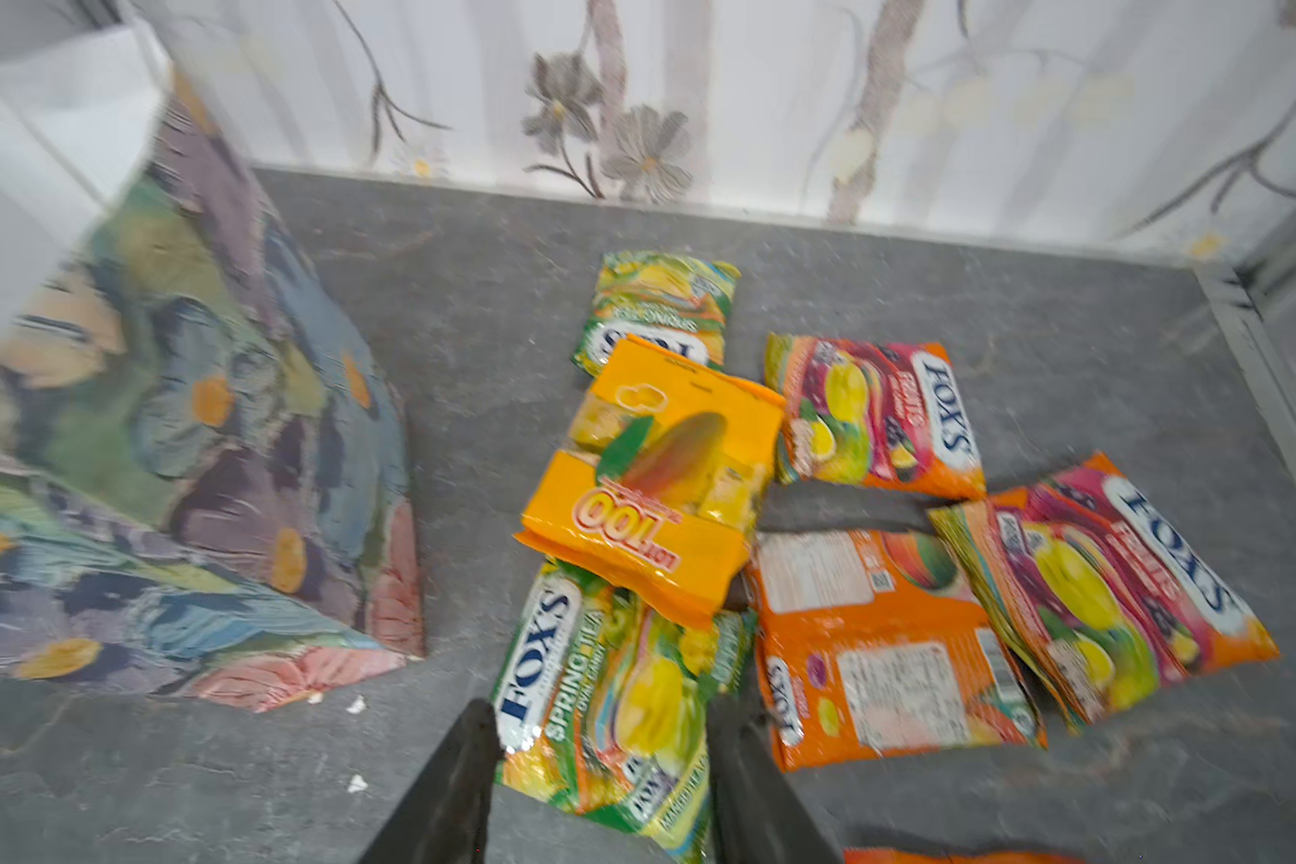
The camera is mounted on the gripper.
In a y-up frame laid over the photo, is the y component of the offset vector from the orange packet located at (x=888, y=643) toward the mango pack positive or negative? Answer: positive
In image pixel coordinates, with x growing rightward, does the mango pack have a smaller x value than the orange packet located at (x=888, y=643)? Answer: yes
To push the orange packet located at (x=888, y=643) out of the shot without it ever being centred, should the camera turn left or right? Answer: left
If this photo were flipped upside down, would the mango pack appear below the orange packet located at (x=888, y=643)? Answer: yes
